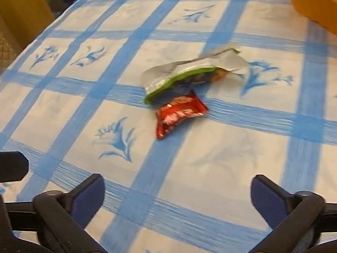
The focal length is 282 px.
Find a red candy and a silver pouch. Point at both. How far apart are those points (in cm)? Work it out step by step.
Red candy: pixel (180, 113), depth ≈ 26.2 cm
Silver pouch: pixel (191, 73), depth ≈ 28.0 cm
Gap across the image ≈ 4.1 cm
Depth gap = 28.0 − 26.2 = 1.8 cm
Straight-line distance = √(gap across the image² + depth gap²) = √(4.1² + 1.8²) = 4.5 cm
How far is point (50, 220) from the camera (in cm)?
7.2
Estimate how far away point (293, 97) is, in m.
0.258
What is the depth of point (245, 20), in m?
0.359
